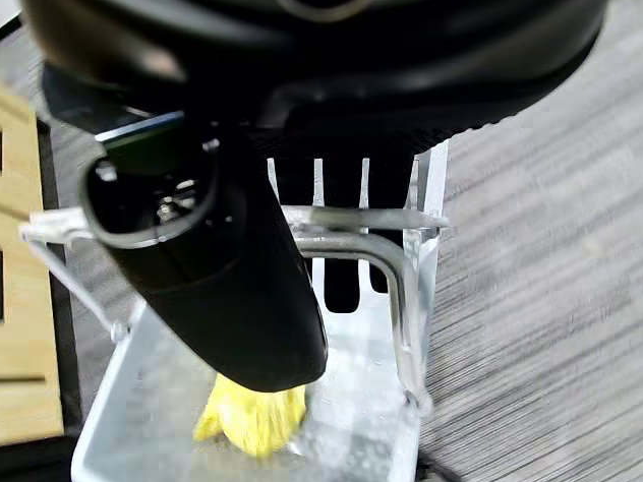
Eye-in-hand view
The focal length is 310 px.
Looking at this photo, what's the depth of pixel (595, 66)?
Approximately 69.3 centimeters.
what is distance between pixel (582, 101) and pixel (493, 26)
Approximately 86.6 centimeters.
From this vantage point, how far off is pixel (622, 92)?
Approximately 65.6 centimeters.
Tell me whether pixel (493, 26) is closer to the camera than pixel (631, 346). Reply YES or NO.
YES.
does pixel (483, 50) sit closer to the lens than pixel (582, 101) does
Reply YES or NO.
YES.
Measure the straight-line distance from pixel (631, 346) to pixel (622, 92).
Approximately 53.5 centimeters.
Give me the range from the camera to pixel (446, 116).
Approximately 6.2 centimeters.
